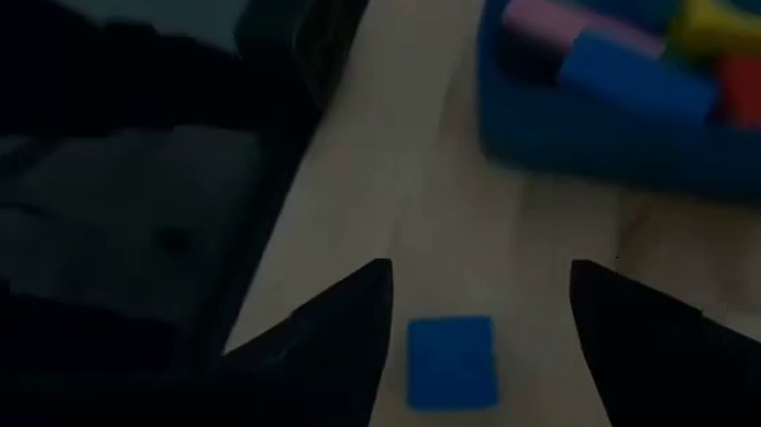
<question>Would a ruler show the small blue cube as wider than 1 cm?
[A] Yes [B] No</question>
<answer>A</answer>
